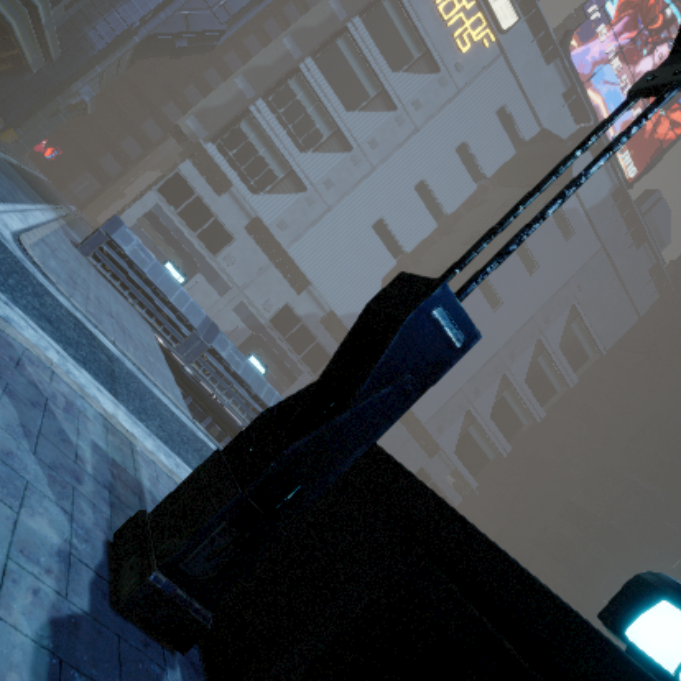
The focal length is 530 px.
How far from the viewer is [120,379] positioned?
327 inches

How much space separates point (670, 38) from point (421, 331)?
254 feet

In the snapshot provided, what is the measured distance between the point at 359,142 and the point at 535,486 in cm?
4774

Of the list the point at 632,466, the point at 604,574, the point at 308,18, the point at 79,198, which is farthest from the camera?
the point at 632,466

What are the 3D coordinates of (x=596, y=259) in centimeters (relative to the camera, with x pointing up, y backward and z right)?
(993, -6626, 2955)

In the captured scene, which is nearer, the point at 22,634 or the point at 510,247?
the point at 22,634

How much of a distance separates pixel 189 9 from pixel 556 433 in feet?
206

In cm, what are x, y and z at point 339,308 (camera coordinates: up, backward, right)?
(338, -5311, -41)

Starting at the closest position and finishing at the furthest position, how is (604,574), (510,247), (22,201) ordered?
1. (510,247)
2. (22,201)
3. (604,574)

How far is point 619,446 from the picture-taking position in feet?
230

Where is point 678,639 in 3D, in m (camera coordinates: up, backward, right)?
(-1.27, -2.58, 1.43)

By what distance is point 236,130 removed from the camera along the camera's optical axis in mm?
45003

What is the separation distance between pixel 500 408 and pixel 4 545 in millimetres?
67011

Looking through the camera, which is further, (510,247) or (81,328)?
(81,328)

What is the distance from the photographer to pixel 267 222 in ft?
157

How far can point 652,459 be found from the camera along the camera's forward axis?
216 feet

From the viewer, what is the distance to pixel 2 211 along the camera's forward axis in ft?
35.2

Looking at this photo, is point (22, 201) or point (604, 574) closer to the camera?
point (22, 201)

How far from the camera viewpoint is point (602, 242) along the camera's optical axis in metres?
66.1

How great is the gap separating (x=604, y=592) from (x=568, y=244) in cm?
3694

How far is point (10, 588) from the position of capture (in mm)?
2531

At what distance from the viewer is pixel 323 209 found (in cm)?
4980

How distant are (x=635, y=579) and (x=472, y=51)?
59.3m
